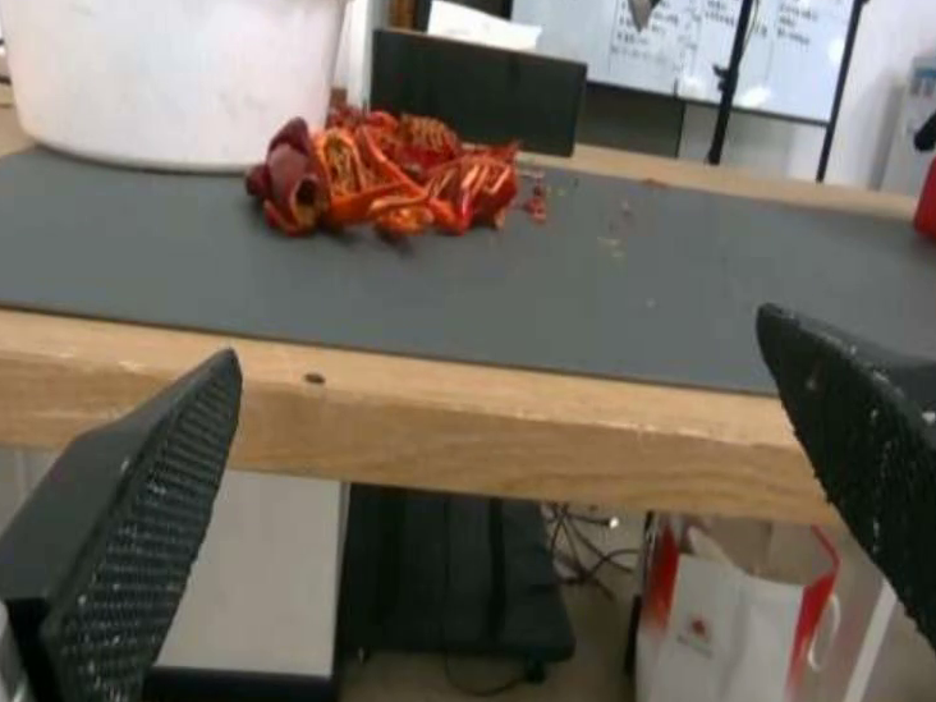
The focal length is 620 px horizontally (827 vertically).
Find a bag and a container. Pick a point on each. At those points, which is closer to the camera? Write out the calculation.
Bag: pixel (739, 599), depth: about 97.0 cm
Container: pixel (160, 55), depth: about 32.7 cm
Compare the depths: 32.7 < 97.0
Closer: container
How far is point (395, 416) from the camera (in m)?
0.176
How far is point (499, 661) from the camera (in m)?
1.168
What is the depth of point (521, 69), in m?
0.660
